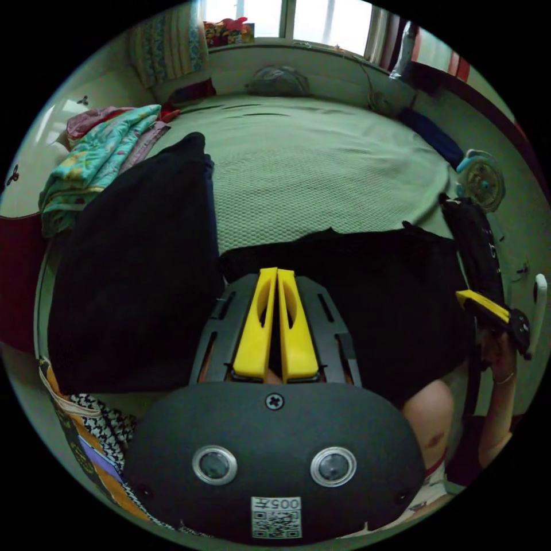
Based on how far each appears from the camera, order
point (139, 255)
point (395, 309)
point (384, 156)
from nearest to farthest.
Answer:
point (139, 255) < point (395, 309) < point (384, 156)

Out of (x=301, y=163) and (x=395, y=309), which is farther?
(x=301, y=163)

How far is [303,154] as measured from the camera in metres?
0.496

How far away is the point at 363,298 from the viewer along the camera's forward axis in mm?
348

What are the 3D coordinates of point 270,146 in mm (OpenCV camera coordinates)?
(-35, -522, 507)

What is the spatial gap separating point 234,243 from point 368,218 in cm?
38.8

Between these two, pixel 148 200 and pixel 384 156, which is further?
pixel 384 156

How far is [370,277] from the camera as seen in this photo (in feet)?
1.192

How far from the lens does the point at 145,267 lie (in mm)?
230

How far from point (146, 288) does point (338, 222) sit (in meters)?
0.462

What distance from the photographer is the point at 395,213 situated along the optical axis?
1.454 feet

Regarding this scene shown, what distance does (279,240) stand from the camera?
0.366 meters

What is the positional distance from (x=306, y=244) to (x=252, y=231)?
128 mm

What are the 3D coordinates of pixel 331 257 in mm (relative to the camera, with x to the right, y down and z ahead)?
(124, -53, 366)

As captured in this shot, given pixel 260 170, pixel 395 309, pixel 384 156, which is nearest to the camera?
pixel 395 309

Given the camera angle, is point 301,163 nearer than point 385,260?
No

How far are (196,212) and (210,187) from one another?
0.093 m

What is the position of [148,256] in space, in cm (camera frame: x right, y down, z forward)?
(-23.6, -4.3, 23.5)

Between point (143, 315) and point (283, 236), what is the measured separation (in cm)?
33.0

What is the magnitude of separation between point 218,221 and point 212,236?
9.6 cm

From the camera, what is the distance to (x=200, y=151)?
315 millimetres

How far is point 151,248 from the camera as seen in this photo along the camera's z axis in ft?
0.786

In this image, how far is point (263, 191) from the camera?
0.407 m
